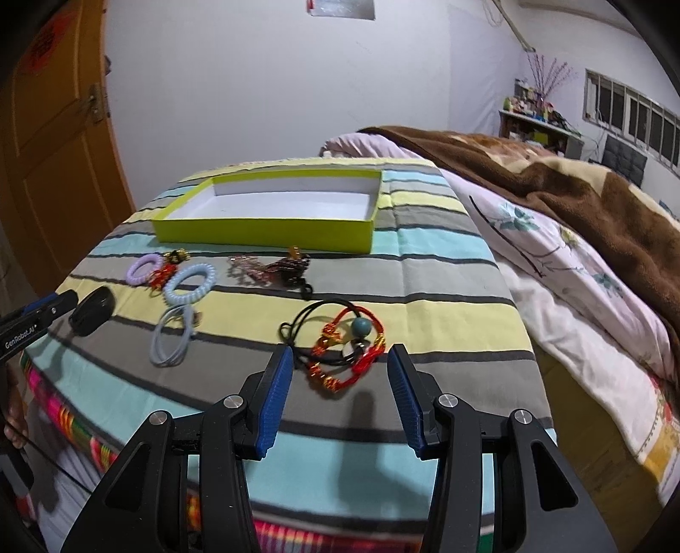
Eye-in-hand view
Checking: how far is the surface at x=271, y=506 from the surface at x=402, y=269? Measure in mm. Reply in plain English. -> The Euclidean distance from the surface at x=271, y=506 to the surface at x=402, y=269 measures 192 millimetres.
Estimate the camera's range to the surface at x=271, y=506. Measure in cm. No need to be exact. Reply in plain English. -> The surface at x=271, y=506 has a depth from the camera of 8 centimetres.
